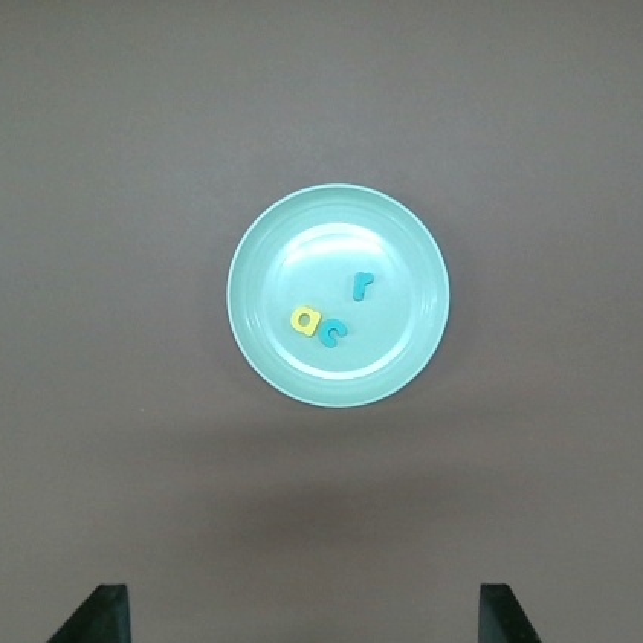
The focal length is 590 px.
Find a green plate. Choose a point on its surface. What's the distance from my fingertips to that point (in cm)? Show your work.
Where the fingertips would meet: at (306, 597), depth ~ 16.4 cm
Green plate: at (336, 281), depth ~ 54.3 cm
Forward = object depth - fingertip depth = 54.3 - 16.4 = 37.9 cm
Right of the fingertips ~ 0.4 cm
Down from the fingertips ~ -14.6 cm
Total distance = sqrt(forward**2 + right**2 + down**2) = sqrt(37.9**2 + 0.4**2 + (-14.6)**2) = 40.6 cm
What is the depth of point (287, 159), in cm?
53.2
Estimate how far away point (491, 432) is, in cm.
57.4
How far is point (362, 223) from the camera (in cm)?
53.4
